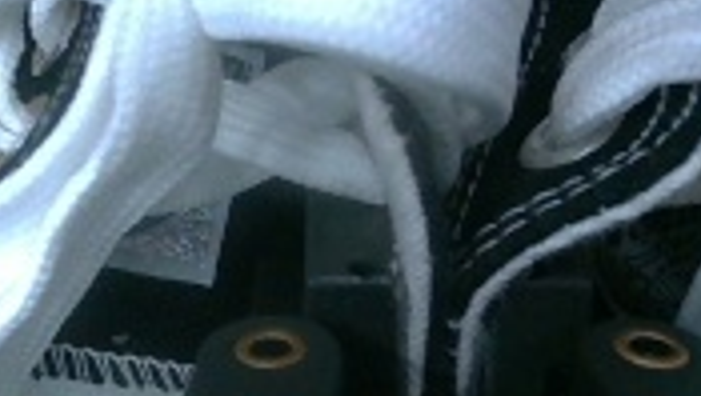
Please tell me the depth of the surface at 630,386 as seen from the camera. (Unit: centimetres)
7.1 centimetres
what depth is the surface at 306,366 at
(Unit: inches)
2.9 inches
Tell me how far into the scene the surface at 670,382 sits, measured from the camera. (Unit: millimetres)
71 millimetres
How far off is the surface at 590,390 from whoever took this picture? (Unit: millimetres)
72 millimetres
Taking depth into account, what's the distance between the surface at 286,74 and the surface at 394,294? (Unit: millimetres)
26 millimetres
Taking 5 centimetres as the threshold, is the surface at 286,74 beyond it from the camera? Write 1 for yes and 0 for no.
1
